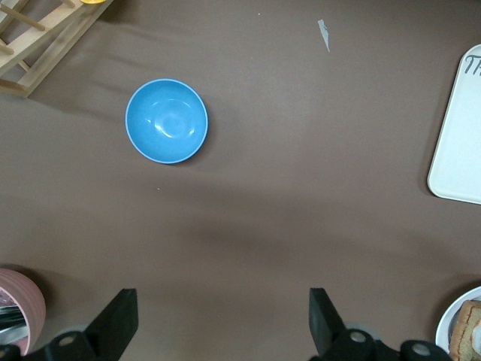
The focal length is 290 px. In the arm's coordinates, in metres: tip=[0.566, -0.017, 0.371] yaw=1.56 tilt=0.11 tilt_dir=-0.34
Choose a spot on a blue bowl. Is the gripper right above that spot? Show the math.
Blue bowl: at (166, 121)
Spot straight below the gripper: (244, 178)
Gap right in the image ≈ -0.134 m
Gap up in the image ≈ 0.105 m
Image right, in the arm's axes = (cos(yaw), sin(yaw)) = (cos(1.56), sin(1.56)) = (0.011, 1.000)
Image up, in the arm's axes = (-sin(yaw), cos(yaw)) = (-1.000, 0.011)
Move = gap right × image right + gap up × image up = -0.134 × (0.011, 1.000) + 0.105 × (-1.000, 0.011) = (-0.106, -0.133) m
New position = tip + move = (0.566, -0.017) + (-0.106, -0.133) = (0.460, -0.150) m
Length of the move = √((-0.106)² + (-0.133)²) = 0.170 m
Lined up (within 0.02 m)? 0.170 ≥ 0.02, so no
